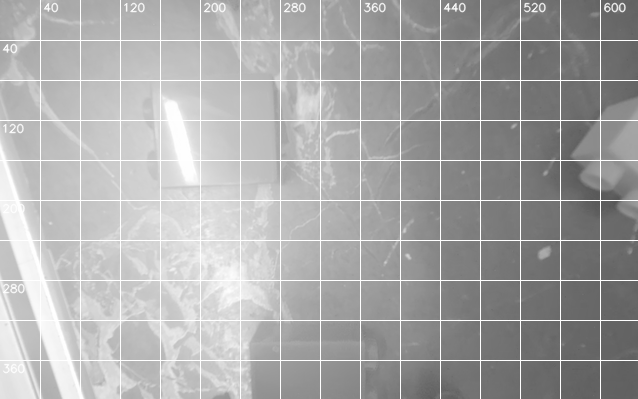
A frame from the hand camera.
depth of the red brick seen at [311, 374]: 9.9 centimetres
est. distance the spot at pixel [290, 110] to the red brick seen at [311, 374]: 8.5 centimetres
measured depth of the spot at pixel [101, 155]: 11.4 centimetres
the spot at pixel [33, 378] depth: 11.4 centimetres
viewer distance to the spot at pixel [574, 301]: 11.4 centimetres
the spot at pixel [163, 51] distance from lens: 11.4 centimetres
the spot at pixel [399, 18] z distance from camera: 11.4 centimetres
